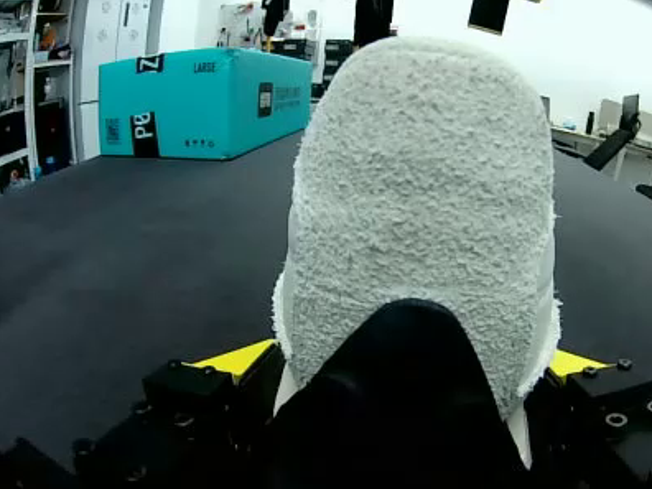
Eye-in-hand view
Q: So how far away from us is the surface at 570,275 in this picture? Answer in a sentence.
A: Relative to the camera, the surface at 570,275 sits at a depth of 20.3 cm.
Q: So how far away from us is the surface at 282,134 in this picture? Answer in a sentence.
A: Relative to the camera, the surface at 282,134 sits at a depth of 64.0 cm.
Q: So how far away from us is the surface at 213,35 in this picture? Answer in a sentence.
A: Relative to the camera, the surface at 213,35 sits at a depth of 318.8 cm.
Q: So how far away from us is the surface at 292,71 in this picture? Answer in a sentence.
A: Relative to the camera, the surface at 292,71 sits at a depth of 62.4 cm.
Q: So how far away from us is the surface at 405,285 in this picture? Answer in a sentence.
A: Relative to the camera, the surface at 405,285 sits at a depth of 6.9 cm.
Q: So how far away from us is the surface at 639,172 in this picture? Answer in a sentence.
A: Relative to the camera, the surface at 639,172 sits at a depth of 246.8 cm.
